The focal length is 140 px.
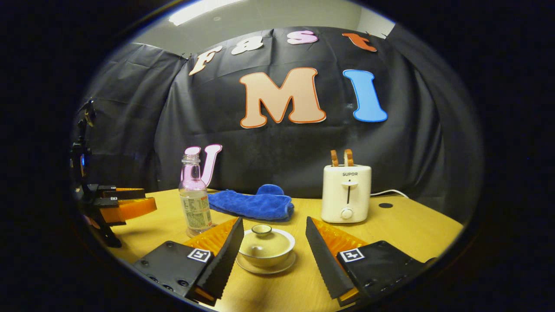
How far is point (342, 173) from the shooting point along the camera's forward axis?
1.002ft

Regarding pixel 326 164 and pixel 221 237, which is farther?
pixel 326 164

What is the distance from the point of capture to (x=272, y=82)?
0.589 m

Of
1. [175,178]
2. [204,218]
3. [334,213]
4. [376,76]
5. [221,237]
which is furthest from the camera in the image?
[175,178]

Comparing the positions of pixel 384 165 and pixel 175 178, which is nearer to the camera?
pixel 384 165

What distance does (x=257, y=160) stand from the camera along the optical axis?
64.5cm

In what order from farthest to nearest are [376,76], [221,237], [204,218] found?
1. [376,76]
2. [204,218]
3. [221,237]

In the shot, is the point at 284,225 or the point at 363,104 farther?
the point at 363,104

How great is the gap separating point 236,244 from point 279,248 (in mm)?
78

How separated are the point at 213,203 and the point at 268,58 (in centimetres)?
85.5

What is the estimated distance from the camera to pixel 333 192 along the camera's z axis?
0.319 m

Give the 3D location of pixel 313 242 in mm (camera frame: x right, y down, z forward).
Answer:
(33, 88, 106)

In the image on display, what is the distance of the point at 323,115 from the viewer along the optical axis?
21.43 inches

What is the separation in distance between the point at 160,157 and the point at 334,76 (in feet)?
4.509

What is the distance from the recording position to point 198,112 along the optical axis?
28.52 inches

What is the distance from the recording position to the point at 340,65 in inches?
19.84

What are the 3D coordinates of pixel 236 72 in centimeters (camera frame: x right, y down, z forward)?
(-24.2, -58.0, 63.9)

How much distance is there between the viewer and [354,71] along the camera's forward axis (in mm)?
483

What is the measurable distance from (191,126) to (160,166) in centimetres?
54.4

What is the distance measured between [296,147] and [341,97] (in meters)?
0.331

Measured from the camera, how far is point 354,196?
289 millimetres

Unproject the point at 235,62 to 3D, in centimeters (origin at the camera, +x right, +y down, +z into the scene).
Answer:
(-26.5, -69.3, 64.3)

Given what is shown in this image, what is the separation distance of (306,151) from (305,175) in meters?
0.118
